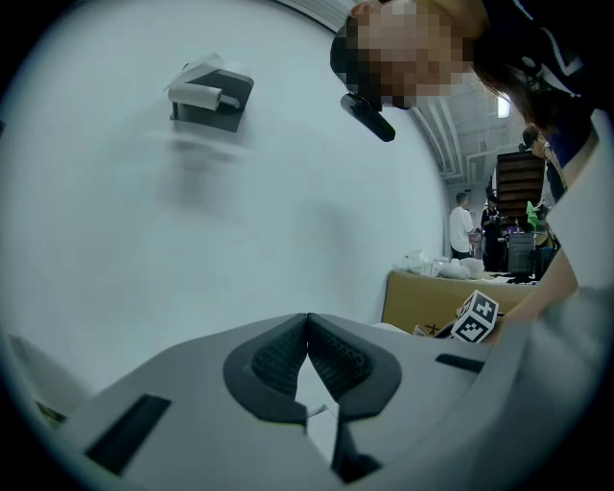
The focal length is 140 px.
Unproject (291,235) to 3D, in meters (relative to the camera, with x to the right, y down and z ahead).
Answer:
(-0.047, -0.025, 0.393)

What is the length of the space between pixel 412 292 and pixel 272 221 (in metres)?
0.67

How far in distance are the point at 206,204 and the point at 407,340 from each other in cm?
38.1

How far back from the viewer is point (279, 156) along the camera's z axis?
371mm

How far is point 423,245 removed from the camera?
105.1 centimetres

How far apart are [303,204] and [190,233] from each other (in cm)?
29.9

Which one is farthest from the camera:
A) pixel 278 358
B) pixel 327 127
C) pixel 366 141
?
pixel 366 141

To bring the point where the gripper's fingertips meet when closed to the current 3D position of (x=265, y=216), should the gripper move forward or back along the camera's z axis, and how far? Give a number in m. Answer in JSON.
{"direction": "forward", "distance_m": 0.244}

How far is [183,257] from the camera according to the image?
0.25 m

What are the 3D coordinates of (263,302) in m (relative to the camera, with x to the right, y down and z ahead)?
(-0.116, 0.150, 0.350)

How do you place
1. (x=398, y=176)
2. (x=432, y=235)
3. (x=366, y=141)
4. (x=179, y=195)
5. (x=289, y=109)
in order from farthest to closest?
(x=432, y=235)
(x=398, y=176)
(x=366, y=141)
(x=289, y=109)
(x=179, y=195)

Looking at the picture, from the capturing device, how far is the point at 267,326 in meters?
0.09

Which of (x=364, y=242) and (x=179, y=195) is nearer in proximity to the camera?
(x=179, y=195)

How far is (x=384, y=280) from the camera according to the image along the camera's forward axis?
67.1 centimetres

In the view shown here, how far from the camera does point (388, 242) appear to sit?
26.92 inches

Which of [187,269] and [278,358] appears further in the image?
[187,269]

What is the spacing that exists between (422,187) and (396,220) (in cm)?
77.9

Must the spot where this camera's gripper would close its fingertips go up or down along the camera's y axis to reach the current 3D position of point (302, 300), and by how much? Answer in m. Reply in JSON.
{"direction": "down", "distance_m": 0.114}

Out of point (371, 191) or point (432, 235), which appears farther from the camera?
point (432, 235)

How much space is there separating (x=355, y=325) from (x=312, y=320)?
0.099 ft

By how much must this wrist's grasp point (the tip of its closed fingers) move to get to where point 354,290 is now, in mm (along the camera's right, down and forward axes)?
(173, 127, 433)

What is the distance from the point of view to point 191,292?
260 mm

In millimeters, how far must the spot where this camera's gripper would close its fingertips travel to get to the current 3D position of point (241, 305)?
287

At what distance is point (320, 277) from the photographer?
1.477ft

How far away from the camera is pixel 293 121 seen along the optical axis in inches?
15.37

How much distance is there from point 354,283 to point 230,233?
461mm

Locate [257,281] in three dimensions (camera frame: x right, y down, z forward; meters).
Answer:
(-0.127, 0.092, 0.343)
